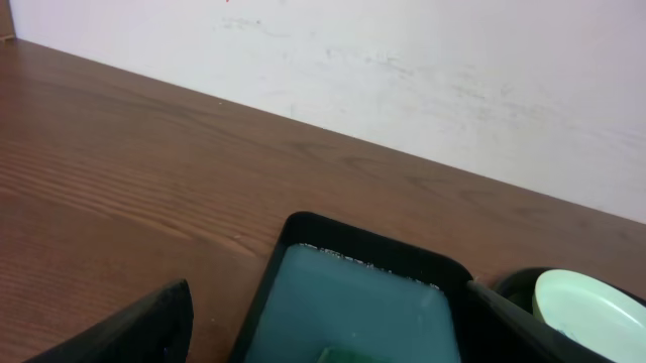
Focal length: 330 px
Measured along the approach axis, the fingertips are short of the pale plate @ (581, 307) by 21.2 centimetres.
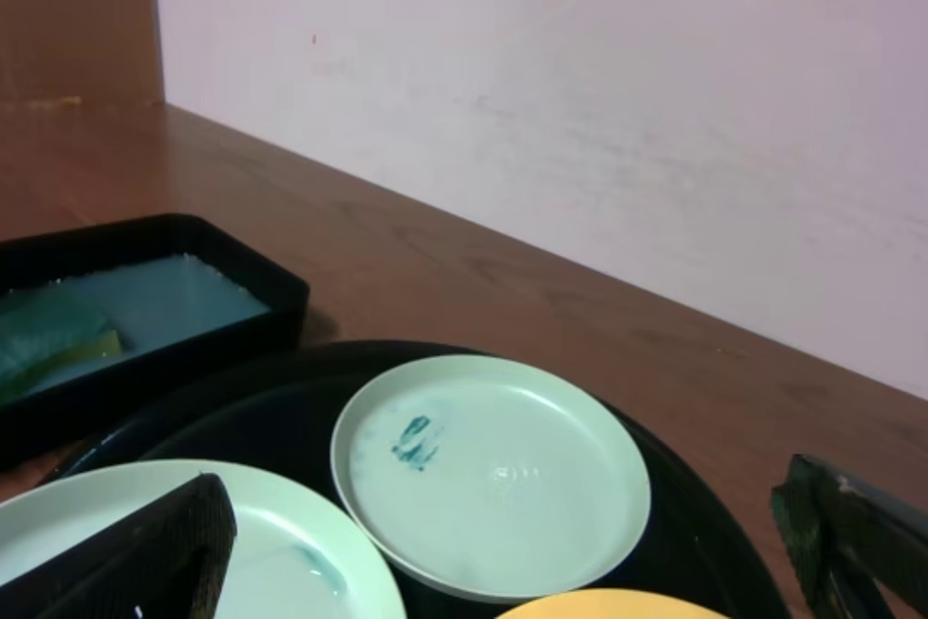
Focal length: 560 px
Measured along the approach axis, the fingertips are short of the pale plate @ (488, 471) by 19.4 centimetres.
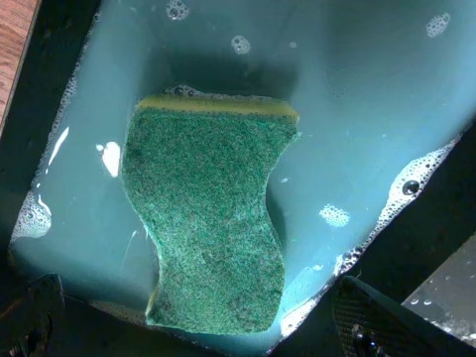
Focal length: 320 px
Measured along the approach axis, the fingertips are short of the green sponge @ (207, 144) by 4.9 centimetres.
